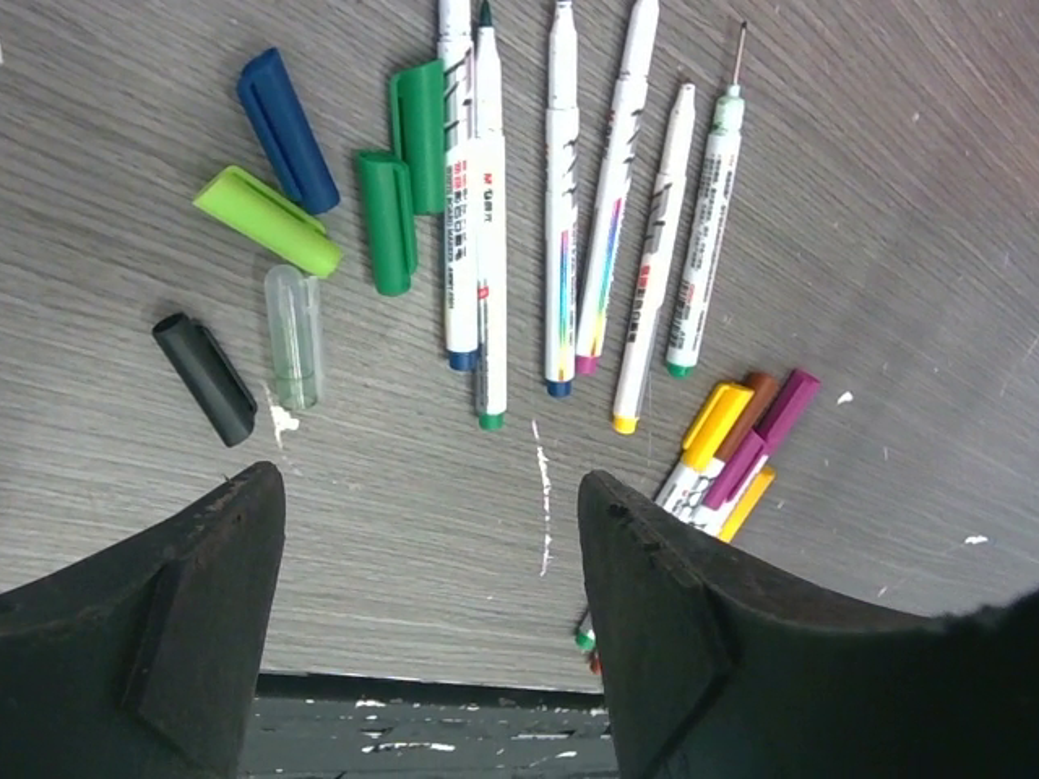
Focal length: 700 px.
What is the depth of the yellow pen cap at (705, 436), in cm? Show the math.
True size ≈ 4.1 cm
Edge pixels: (687, 465), (738, 384)
Apparent size = √((738 − 687)² + (465 − 384)²) = 96 px
Depth = focal length × true size / apparent size = 700 × 4.1 / 96 = 29.9 cm
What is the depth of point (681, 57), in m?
0.229
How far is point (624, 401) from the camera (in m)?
0.273
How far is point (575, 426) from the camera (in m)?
0.278
